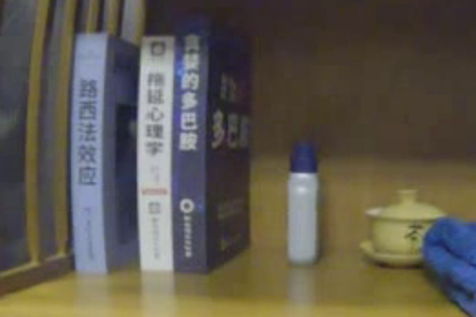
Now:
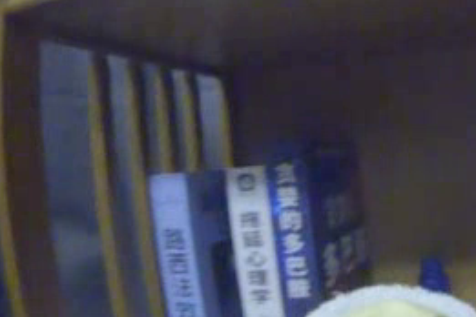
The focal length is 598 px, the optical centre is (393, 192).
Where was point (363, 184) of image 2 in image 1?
[253, 80]
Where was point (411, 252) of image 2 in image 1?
[285, 148]
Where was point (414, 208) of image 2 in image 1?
[291, 111]
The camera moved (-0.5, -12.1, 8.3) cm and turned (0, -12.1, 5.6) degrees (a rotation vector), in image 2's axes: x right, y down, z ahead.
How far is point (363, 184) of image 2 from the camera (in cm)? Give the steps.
Match in image 1: (253, 80)
Lens distortion: too large to triangulate
Depth by eye ≈ 60.4 cm
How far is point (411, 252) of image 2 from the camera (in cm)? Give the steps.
Match in image 1: (285, 148)
Lens distortion: too large to triangulate
Depth by eye ≈ 60.8 cm
